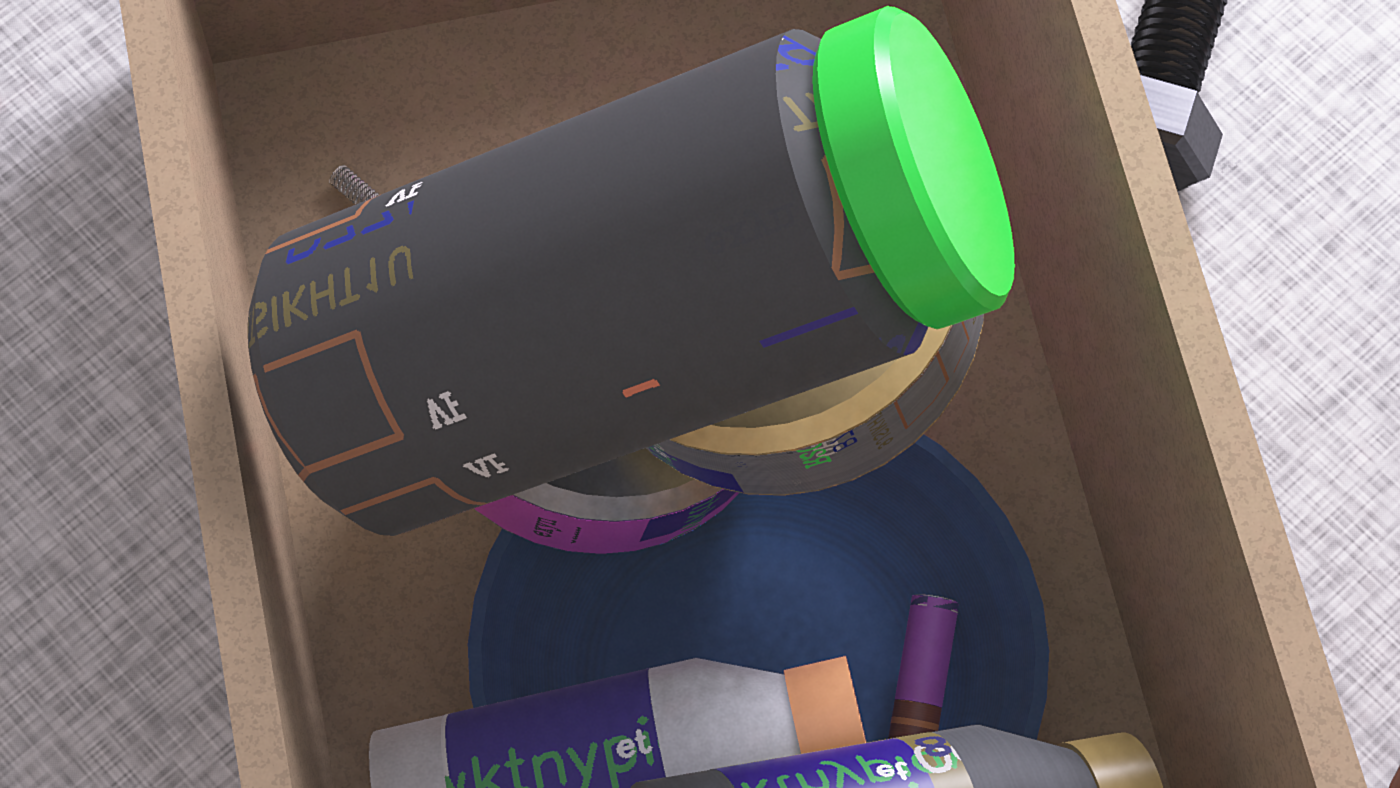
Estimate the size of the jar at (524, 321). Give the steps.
True size ≈ 14.4 cm
Opposite edges: (269, 424), (984, 138)
Size in pixels = sqrt((984 - 269)^2 + (424 - 138)^2) = 770 px
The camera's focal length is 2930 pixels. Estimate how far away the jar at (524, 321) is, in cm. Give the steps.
Depth = focal length * true size / size in pixels = 2930 * 14.4 / 770 = 54.8 cm
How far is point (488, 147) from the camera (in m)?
0.721
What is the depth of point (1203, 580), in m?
0.586
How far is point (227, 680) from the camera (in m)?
0.542
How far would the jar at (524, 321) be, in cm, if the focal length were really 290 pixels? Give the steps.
Depth = focal length * true size / size in pixels = 290 * 14.4 / 770 = 5.4 cm
